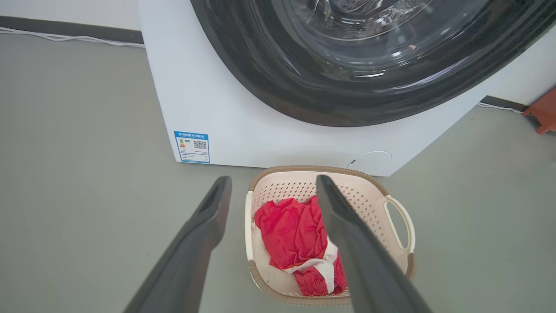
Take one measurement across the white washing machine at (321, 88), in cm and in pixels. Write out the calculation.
Physical size ≈ 63.5 cm
Opposite edges: (156, 88), (492, 88)
Size in pixels = 492 - 156 = 336 px
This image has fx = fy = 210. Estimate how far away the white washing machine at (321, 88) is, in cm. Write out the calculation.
Depth = focal length * physical size / size in pixels = 210 * 63.5 / 336 = 39.7 cm
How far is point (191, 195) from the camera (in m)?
0.525
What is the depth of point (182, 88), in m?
0.372
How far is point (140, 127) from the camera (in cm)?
59.3
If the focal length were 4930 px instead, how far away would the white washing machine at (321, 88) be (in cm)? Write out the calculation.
Depth = focal length * physical size / size in pixels = 4930 * 63.5 / 336 = 931.7 cm
